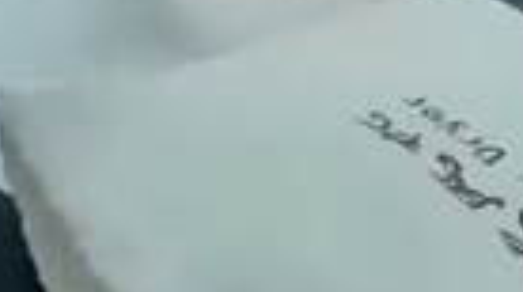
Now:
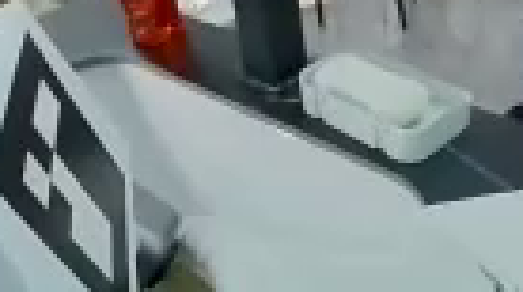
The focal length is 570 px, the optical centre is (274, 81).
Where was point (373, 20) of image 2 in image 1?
out of view
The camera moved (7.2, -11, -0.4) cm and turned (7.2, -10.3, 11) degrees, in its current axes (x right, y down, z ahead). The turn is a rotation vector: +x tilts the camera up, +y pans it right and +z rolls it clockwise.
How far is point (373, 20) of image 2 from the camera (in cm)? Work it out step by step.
Same point in image 1: out of view, so can't triangulate
Depth ≈ 236.0 cm
